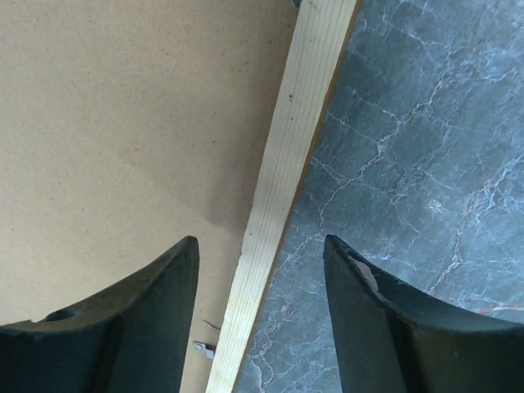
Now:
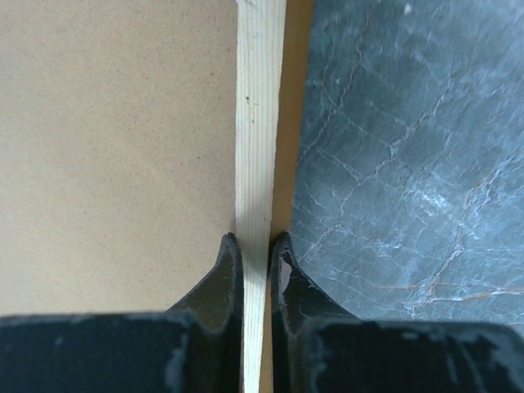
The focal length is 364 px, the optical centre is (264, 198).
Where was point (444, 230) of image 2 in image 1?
[440, 240]
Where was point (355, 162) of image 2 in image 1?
[335, 162]
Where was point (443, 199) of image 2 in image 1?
[439, 205]
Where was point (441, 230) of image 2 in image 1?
[436, 240]
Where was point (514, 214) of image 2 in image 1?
[522, 222]
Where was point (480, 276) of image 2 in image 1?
[481, 290]
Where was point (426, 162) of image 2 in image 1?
[420, 162]
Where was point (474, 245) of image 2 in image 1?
[475, 257]
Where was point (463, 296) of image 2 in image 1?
hidden
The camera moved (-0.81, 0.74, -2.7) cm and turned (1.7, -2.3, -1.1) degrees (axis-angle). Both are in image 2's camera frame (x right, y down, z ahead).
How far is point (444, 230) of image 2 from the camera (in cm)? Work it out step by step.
In image 1: (440, 240)
Lens distortion: small
Without the rotation = (440, 240) rotated by (-1.7, 2.3, 1.1) degrees = (458, 256)
Shift in y = 256 − 230 = 26 px
Pixels from centre = 256 − 198 = 58 px
Depth = (focal length × move down − pixels from centre × move ahead) / shift = (364 × 0.74 − 58 × (-2.7)) / 26 = (269.36 − (-156.6)) / 26 = 425.96 / 26 = 16.4 cm
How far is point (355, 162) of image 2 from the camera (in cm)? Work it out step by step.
In image 1: (335, 162)
Lens distortion: small
Without the rotation = (335, 162) rotated by (-1.7, 2.3, 1.1) degrees = (351, 174)
Shift in y = 174 − 162 = 12 px
Pixels from centre = 174 − 198 = -24 px
Depth = (focal length × move down − pixels from centre × move ahead) / shift = (364 × 0.74 − (-24) × (-2.7)) / 12 = (269.36 − 64.8) / 12 = 204.56 / 12 = 17.0 cm
